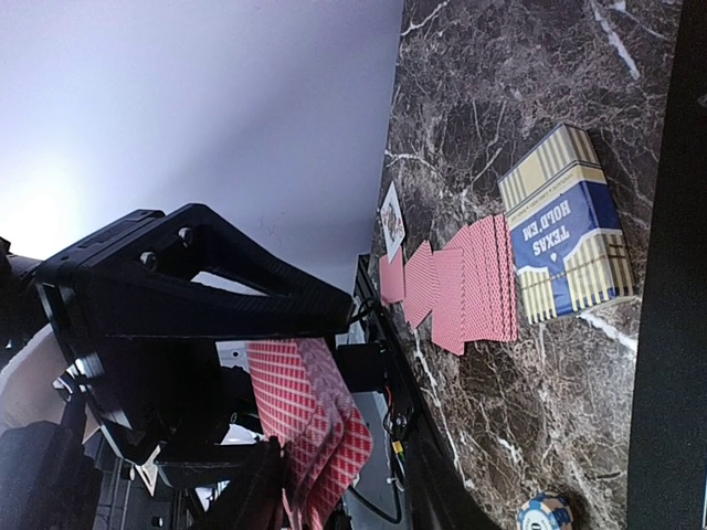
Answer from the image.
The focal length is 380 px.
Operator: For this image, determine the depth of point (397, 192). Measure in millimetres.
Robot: 458 millimetres.
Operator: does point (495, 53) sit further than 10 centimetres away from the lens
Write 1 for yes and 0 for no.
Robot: 1
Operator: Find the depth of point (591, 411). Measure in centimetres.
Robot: 15.9 centimetres.
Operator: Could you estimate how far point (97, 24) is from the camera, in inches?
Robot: 14.4 inches.
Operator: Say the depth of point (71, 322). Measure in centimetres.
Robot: 9.9 centimetres.
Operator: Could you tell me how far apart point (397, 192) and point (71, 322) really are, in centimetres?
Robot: 40.5 centimetres.
